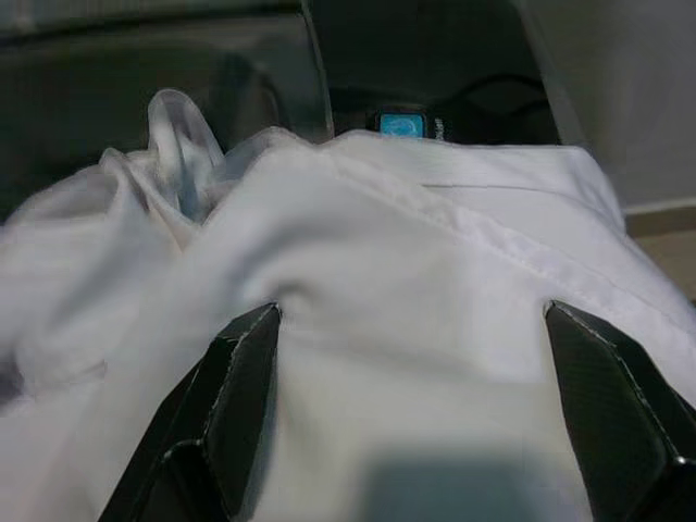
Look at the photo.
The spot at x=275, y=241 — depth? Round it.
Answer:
11 centimeters or so.
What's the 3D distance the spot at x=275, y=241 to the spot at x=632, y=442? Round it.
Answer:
9 centimeters or so.
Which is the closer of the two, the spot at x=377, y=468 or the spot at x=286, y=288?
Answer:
The spot at x=377, y=468 is closer to the camera.
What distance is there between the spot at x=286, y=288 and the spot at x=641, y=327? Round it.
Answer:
Approximately 9 centimeters.
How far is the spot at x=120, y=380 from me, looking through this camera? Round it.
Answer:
Estimated at 10 centimeters.
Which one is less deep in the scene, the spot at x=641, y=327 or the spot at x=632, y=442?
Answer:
The spot at x=632, y=442 is closer to the camera.
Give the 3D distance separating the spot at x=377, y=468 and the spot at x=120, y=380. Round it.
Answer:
Roughly 6 centimeters in a straight line.
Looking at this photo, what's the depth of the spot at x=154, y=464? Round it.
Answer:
I'd estimate 7 centimeters.
